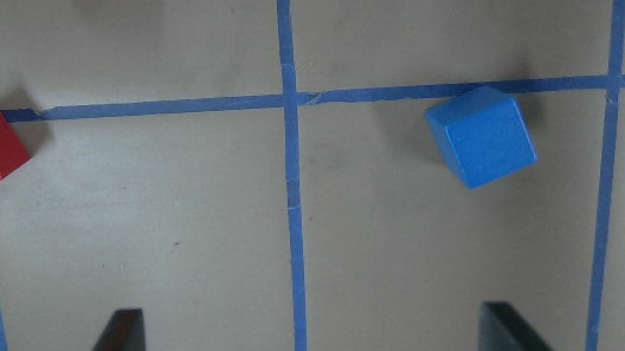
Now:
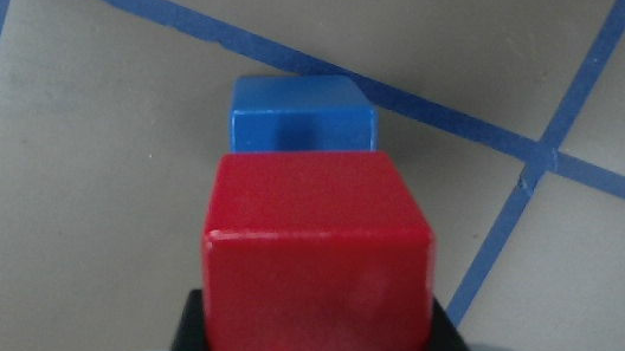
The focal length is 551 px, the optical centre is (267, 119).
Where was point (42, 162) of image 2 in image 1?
[339, 198]
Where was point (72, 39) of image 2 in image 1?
[334, 127]
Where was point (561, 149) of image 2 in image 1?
[623, 73]
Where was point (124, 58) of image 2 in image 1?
[363, 126]
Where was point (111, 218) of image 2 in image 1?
[386, 214]
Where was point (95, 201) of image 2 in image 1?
[374, 208]
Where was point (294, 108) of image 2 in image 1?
[472, 113]
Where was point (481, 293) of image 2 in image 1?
[616, 174]
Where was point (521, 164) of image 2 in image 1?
[603, 91]
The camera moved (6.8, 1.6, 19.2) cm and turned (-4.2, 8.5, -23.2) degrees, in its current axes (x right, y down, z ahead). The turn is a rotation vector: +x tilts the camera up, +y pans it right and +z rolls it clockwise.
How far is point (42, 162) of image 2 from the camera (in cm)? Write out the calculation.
Same point in image 1: (339, 198)
Lens distortion: small
Corrected for the turn = (339, 198) rotated by (4.2, -8.5, 23.2) degrees = (230, 163)
Disparity in x = 230 − 42 = 188 px
Pixels from centre = 230 − 267 = -37 px
Depth = (focal length × move right − pixels from centre × move ahead) ÷ disparity = (551 × 6.8 − (-37) × 19.2) ÷ 188 = (3746.8 − (-710.4)) ÷ 188 = 4457.2 ÷ 188 = 23.7 cm
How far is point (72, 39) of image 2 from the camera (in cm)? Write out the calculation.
Same point in image 1: (334, 127)
Lens distortion: small
Corrected for the turn = (334, 127) rotated by (4.2, -8.5, 23.2) degrees = (254, 97)
Disparity in x = 254 − 72 = 182 px
Pixels from centre = 254 − 267 = -13 px
Depth = (focal length × move right − pixels from centre × move ahead) ÷ disparity = (551 × 6.8 − (-13) × 19.2) ÷ 182 = (3746.8 − (-249.6)) ÷ 182 = 3996.4 ÷ 182 = 22.0 cm
